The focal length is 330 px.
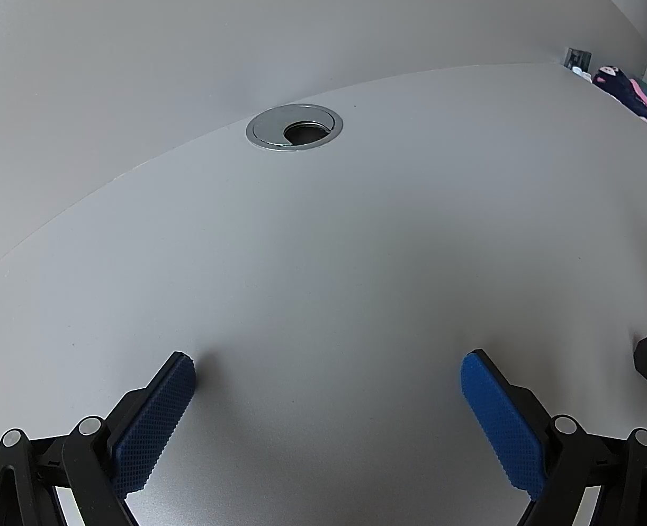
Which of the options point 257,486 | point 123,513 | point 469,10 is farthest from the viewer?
point 469,10

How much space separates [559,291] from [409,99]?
192 mm

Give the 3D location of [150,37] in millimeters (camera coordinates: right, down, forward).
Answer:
(-103, -135, 140)

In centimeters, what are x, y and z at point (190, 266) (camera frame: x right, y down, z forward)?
(-6.1, 0.1, 14.3)

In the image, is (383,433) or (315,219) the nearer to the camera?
(383,433)

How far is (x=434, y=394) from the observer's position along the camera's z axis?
4.22 inches

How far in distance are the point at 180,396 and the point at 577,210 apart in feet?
0.796

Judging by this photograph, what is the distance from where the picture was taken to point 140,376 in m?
0.111

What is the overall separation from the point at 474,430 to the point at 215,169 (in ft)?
0.622

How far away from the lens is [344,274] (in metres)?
0.139

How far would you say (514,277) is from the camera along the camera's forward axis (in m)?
0.137

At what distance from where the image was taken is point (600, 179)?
19.2 cm

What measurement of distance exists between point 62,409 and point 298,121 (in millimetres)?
221

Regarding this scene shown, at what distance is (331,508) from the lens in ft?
0.276

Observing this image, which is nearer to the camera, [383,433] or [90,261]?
[383,433]

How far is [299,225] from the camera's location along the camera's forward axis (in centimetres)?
15.6

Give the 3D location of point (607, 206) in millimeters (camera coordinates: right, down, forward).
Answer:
(210, -44, 172)

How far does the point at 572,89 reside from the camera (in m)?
0.329

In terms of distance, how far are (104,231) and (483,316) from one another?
0.202 m

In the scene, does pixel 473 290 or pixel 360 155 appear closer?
pixel 473 290

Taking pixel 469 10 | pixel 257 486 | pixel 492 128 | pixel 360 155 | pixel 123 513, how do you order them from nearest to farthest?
1. pixel 123 513
2. pixel 257 486
3. pixel 360 155
4. pixel 492 128
5. pixel 469 10

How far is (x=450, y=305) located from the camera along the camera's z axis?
129 mm

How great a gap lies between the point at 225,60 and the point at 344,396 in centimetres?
21.0
